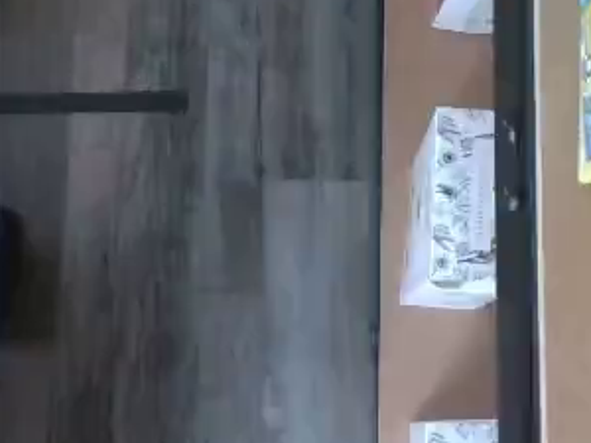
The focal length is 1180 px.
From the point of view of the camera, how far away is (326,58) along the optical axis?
106.4 centimetres

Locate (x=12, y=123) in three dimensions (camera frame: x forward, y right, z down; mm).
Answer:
(1067, -249, -88)

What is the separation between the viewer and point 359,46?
3.493 ft

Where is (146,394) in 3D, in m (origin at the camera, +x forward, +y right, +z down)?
(1.030, -0.125, 0.146)

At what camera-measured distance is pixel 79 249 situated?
104.9 centimetres

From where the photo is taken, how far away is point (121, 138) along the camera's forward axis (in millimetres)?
1061

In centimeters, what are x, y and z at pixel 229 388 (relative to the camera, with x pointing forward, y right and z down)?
(102.7, -5.6, 14.2)

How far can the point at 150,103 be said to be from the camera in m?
1.062

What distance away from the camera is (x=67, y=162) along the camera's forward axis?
1.060 m

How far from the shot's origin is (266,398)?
1024 millimetres

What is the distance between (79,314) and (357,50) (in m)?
0.336

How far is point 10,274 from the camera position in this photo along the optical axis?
105.0 cm

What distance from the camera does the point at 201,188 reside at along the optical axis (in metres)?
1.052
